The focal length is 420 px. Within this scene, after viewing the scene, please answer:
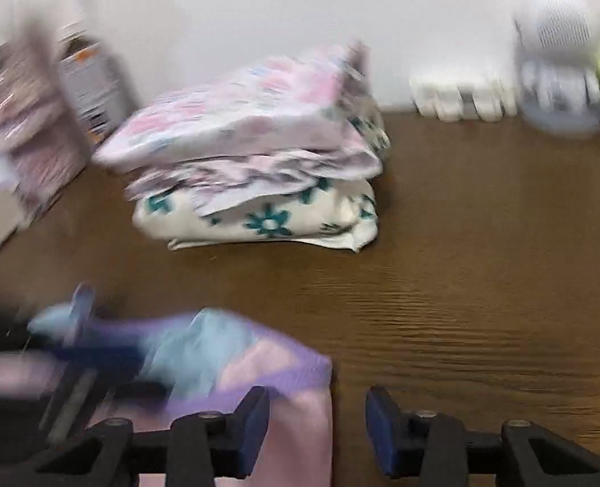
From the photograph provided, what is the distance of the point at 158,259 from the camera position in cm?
32.6

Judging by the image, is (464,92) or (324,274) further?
(464,92)

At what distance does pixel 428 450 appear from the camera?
74mm

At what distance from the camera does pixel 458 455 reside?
71mm

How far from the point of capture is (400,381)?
0.186 meters

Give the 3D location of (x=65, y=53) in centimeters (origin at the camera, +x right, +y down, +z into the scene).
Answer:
(-29.7, -25.0, 44.6)

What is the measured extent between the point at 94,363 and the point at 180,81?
1.399ft

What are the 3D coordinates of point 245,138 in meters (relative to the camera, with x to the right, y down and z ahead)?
(-0.032, -0.061, 0.241)

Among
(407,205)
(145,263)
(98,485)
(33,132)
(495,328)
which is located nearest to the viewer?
(98,485)

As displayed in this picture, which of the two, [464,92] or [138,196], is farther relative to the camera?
[464,92]

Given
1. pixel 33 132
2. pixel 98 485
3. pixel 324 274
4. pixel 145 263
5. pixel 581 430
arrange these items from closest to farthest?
1. pixel 98 485
2. pixel 581 430
3. pixel 324 274
4. pixel 145 263
5. pixel 33 132

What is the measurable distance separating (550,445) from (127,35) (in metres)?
0.592

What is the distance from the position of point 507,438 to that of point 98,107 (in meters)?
0.555

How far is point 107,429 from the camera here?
81 mm

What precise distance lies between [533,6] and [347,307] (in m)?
0.313

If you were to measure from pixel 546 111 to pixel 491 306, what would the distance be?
0.252 meters

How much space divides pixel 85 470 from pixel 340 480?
0.117 metres

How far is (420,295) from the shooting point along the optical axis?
22.5 centimetres

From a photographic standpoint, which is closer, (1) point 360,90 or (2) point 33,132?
(1) point 360,90

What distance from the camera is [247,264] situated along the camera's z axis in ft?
0.949

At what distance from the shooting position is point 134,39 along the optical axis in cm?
48.5

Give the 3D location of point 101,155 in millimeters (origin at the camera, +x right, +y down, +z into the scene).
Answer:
(-136, -63, 266)

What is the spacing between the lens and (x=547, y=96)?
13.40 inches
